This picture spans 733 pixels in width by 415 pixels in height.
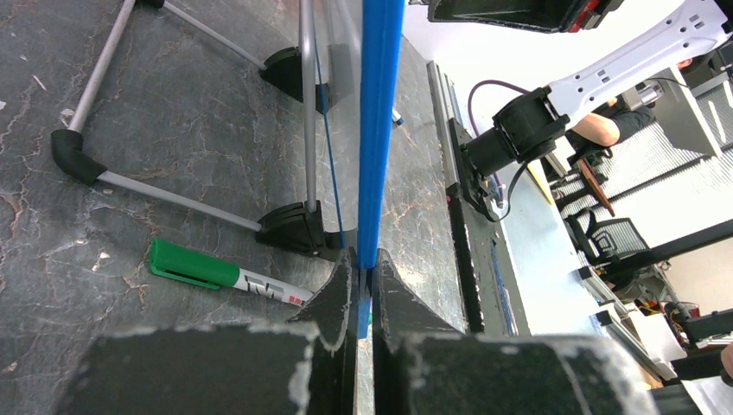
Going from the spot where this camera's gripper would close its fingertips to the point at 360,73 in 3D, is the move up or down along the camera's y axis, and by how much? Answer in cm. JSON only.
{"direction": "up", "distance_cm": 4.3}

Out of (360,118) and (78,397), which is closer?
(78,397)

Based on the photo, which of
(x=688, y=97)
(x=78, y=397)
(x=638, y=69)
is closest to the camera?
(x=78, y=397)

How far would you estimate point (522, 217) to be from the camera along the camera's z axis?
715 millimetres

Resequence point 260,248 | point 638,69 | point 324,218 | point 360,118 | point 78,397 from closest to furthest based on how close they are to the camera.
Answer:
point 78,397
point 360,118
point 260,248
point 324,218
point 638,69

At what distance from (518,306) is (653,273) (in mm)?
3355

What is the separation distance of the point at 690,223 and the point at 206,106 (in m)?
4.603

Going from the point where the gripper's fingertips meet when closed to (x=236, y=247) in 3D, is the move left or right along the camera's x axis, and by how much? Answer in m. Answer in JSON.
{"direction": "left", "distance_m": 0.074}

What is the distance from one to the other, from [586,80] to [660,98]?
0.739 meters

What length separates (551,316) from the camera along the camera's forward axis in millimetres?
566

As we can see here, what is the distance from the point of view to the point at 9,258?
0.437 feet

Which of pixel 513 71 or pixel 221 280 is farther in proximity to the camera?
pixel 513 71

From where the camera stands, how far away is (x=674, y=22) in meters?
0.441

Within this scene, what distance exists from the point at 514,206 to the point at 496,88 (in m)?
0.299

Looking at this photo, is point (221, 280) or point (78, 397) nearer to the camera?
point (78, 397)

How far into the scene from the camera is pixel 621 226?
3.012 m

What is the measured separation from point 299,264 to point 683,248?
3547 millimetres

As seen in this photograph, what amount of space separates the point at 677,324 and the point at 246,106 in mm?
1167

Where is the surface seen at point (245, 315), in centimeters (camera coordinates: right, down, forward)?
(-6.5, 5.4, 19.1)

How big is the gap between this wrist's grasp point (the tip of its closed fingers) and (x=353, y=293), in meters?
0.051

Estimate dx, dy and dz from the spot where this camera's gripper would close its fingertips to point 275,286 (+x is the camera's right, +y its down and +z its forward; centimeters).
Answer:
(-5.1, 2.4, 5.4)

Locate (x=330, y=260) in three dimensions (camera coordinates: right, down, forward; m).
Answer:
(-0.029, 0.035, 0.258)

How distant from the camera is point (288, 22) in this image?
37.9 cm

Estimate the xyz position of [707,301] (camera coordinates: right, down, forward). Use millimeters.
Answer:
(3062, 842, 3393)

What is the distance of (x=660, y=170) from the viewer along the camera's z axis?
12.539 feet

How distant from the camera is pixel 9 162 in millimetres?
146

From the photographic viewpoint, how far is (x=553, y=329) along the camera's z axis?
1.774ft
